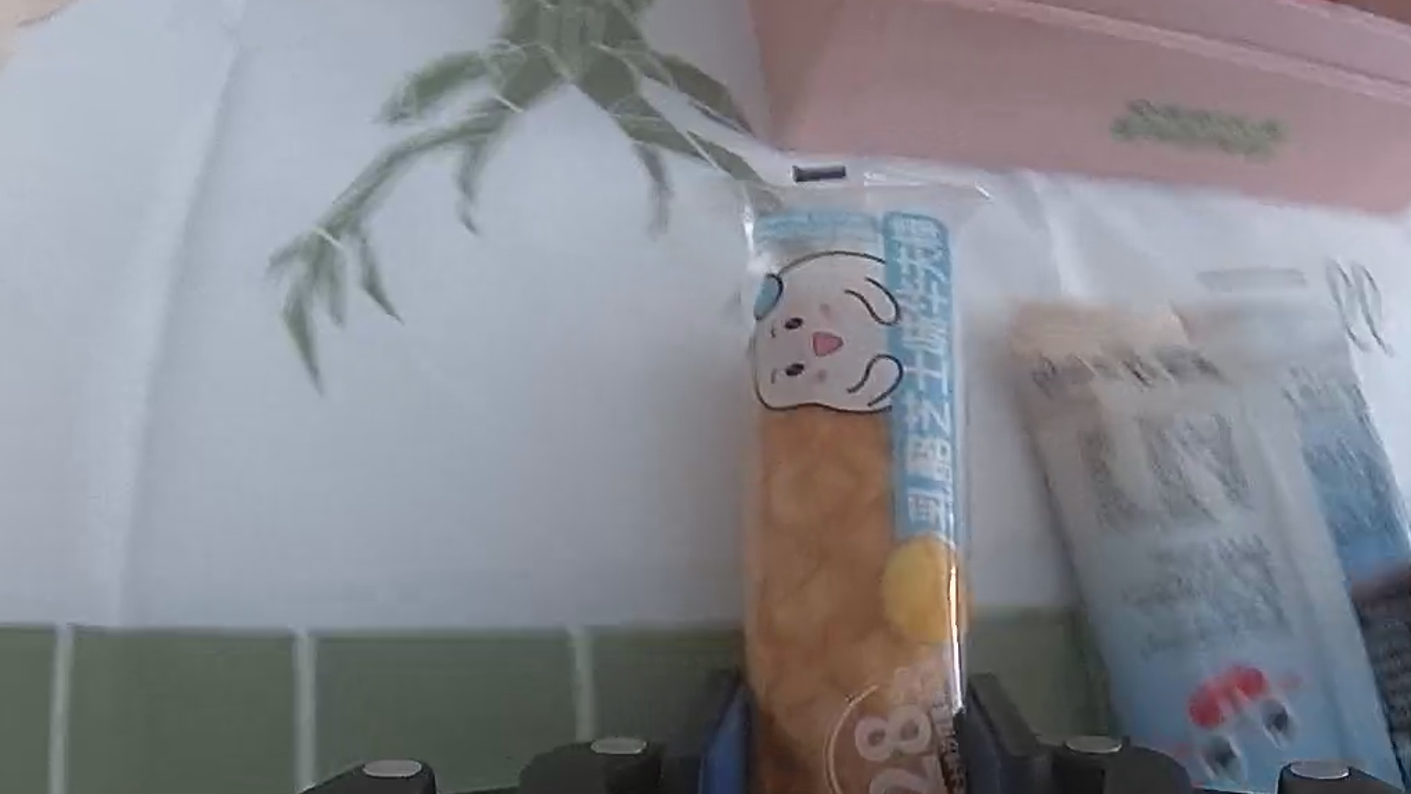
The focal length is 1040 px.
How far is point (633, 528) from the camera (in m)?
0.176
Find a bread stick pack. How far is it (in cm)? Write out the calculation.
Pixel: (856, 509)
Edges: (746, 594), (962, 588)
Size in pixels = sqrt((962 - 746)^2 + (594 - 588)^2) = 216 px
Physical size: about 3.0 cm
Depth = focal length * physical size / size in pixels = 1040 * 3.0 / 216 = 14.4 cm
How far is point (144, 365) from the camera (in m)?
0.160
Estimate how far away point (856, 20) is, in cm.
18.4
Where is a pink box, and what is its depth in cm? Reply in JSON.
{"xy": [1062, 81], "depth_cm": 20.7}
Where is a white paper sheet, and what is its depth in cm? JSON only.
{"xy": [193, 313], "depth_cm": 16.7}
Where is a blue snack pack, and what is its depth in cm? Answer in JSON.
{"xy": [1242, 538], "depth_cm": 18.6}
